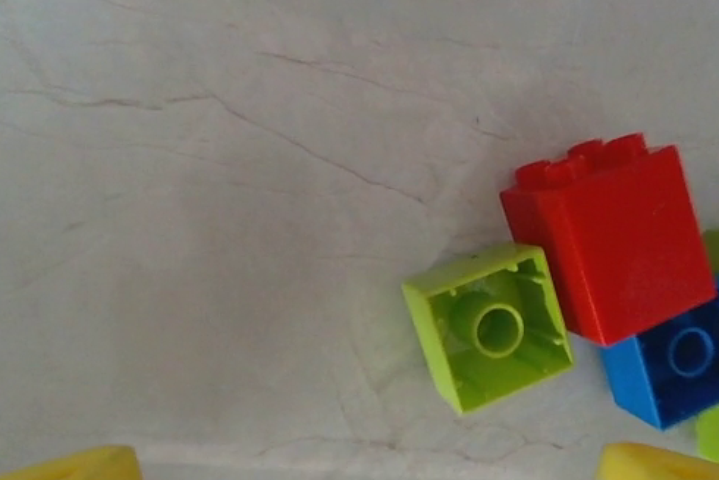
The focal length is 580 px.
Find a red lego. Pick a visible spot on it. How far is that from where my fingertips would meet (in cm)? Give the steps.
Where the fingertips would meet: pixel (367, 475), depth ≈ 9.3 cm
Red lego: pixel (608, 210), depth ≈ 12.8 cm
Forward = object depth - fingertip depth = 12.8 - 9.3 = 3.5 cm
Right of the fingertips ≈ 5.4 cm
Down from the fingertips ≈ -4.6 cm
Total distance = √(forward² + right² + down²) = √(3.5² + 5.4² + (-4.6)²) = 7.9 cm
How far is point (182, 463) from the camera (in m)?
0.148
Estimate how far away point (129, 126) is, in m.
0.136
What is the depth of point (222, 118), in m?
0.140
